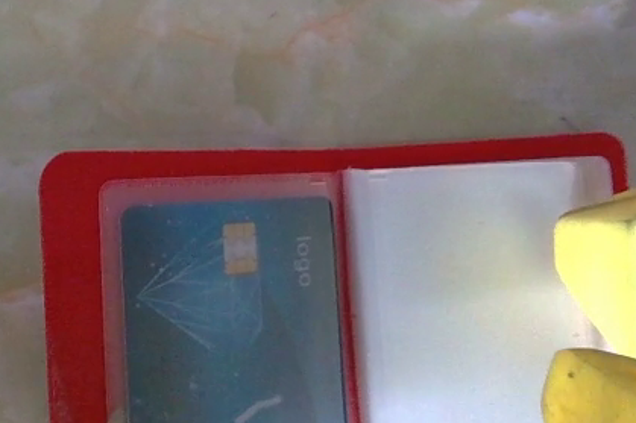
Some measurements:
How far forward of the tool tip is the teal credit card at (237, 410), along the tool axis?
0.7in forward.

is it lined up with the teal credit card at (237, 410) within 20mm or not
No

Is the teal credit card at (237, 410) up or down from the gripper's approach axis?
Down.

